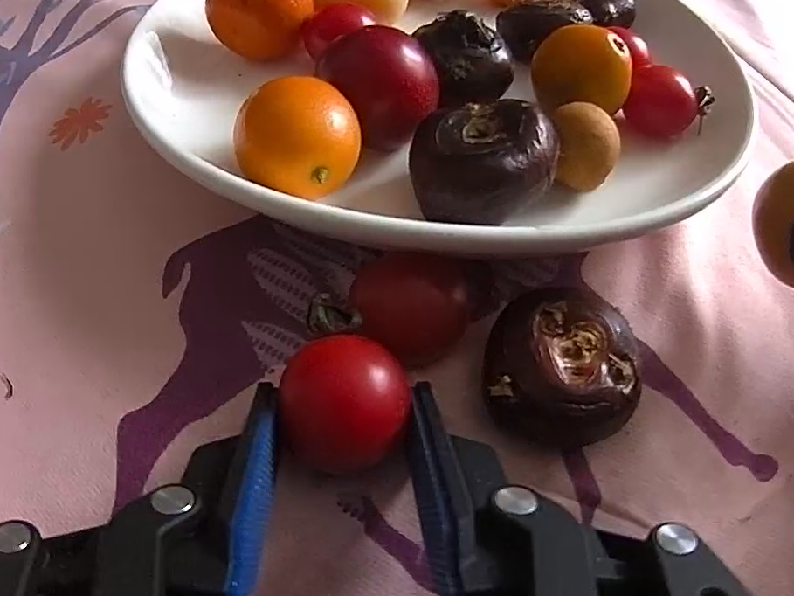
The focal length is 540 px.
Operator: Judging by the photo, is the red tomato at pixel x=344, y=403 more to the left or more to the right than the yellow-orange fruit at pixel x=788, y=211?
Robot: left
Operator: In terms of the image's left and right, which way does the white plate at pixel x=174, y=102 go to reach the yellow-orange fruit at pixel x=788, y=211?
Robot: right
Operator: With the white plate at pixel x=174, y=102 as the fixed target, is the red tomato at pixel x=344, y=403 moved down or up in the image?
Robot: up
